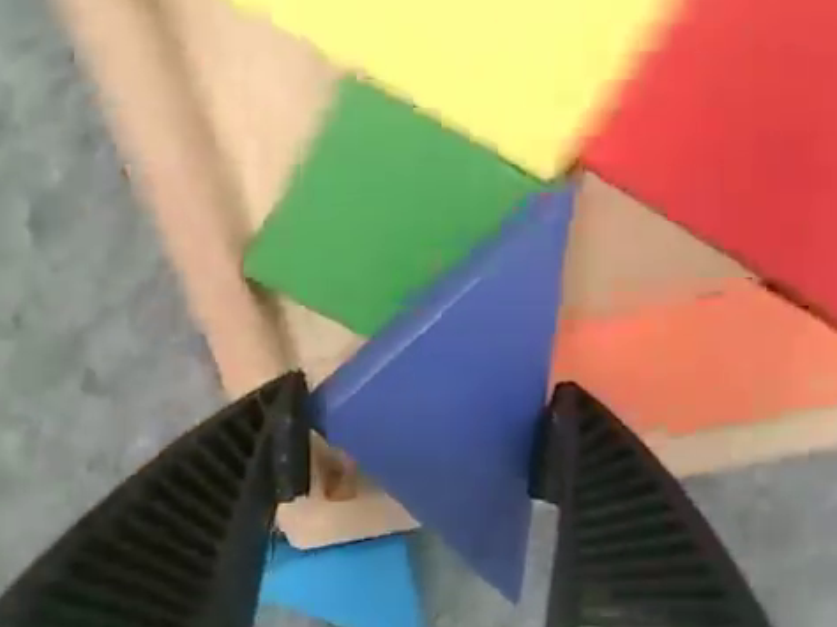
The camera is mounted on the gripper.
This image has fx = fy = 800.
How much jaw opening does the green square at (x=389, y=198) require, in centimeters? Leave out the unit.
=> 2.9
